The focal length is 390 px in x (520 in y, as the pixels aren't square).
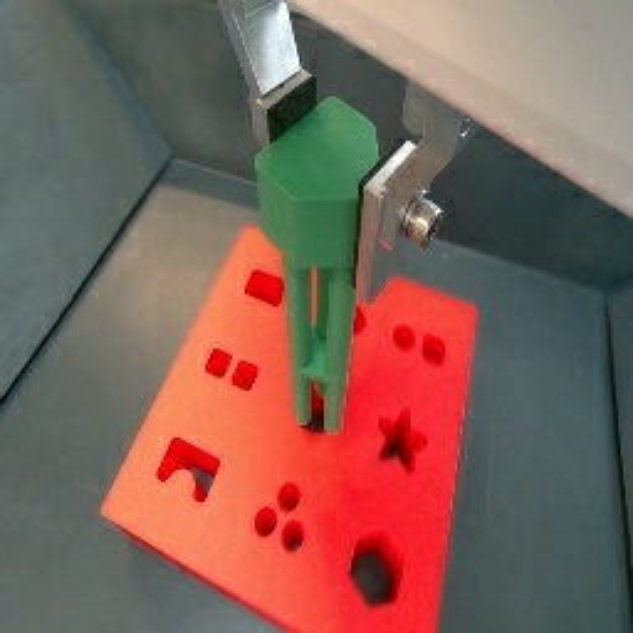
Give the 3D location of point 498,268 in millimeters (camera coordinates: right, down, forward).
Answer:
(208, -40, 422)

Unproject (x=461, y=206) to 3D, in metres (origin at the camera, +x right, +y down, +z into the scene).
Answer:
(0.161, -0.087, 0.407)

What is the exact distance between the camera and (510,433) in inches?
13.32

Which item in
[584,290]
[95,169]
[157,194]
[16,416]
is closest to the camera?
[16,416]

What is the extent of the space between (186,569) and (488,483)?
0.802 feet

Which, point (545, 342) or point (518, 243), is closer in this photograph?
point (545, 342)

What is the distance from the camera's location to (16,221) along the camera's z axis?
38.2 centimetres

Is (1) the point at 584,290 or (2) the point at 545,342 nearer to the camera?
(2) the point at 545,342

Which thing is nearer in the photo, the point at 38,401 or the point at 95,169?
the point at 38,401

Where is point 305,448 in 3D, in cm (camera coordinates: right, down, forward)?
(-0.3, 7.3, 28.5)

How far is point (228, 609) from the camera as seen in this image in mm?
281

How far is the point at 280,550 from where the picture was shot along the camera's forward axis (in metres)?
0.254

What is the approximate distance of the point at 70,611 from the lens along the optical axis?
28.2cm

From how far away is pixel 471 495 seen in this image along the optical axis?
316mm

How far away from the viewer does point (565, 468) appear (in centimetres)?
32.4

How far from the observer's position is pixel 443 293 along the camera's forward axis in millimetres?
408

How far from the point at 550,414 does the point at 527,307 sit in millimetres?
90

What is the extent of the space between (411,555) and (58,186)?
437 millimetres

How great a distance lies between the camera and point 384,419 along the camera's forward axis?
11.63 inches

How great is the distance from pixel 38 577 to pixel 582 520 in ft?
1.398

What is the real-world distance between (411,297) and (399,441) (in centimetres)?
9.5

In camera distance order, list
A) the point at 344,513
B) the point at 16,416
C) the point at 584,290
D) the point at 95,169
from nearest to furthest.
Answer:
the point at 344,513
the point at 16,416
the point at 584,290
the point at 95,169

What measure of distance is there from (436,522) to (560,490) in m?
0.134
